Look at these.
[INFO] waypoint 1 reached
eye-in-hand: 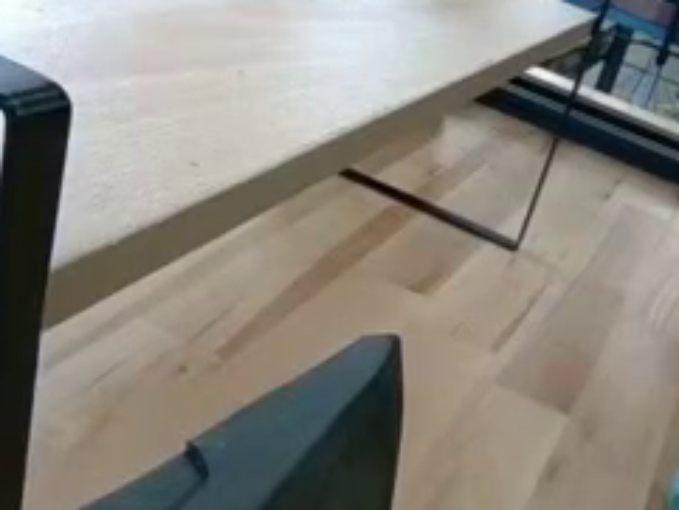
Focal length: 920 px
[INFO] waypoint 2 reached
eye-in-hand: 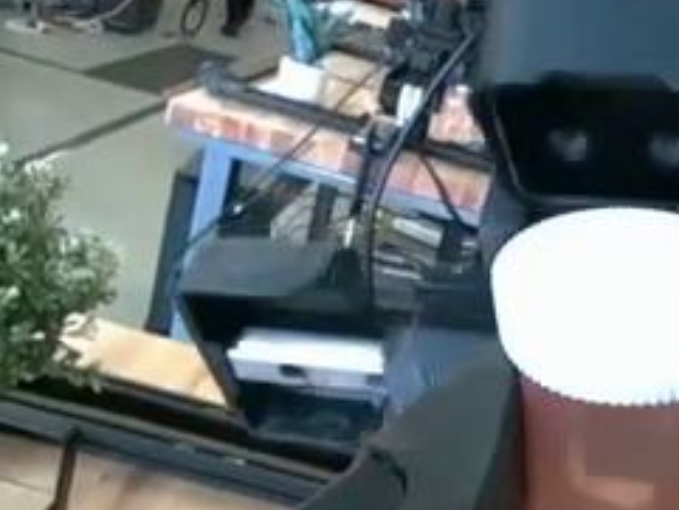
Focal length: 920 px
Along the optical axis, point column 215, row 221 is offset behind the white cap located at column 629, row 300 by 168.8 cm.
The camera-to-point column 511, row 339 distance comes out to 9.1 cm.
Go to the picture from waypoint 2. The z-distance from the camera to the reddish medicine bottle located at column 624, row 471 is 8.9 cm.
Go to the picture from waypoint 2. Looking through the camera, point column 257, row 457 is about 68.9 cm away.
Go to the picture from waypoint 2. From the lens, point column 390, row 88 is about 149.6 cm away.
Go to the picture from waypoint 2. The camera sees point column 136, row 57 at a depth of 538.7 cm.
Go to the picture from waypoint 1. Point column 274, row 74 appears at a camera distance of 26.3 cm.
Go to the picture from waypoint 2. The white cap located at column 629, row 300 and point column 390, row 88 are 143.5 cm apart.
